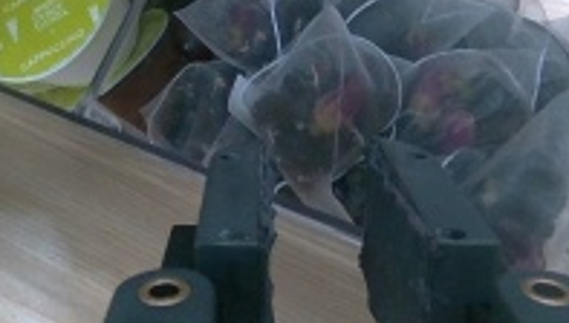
> Give me the range from the camera to the tea bag seen at 319,105.
It's about 167 millimetres away.
> Give me the range from the camera to pixel 174,217.
It's about 240 millimetres away.
> Give me the range from the camera to pixel 1,10.
It's about 186 millimetres away.
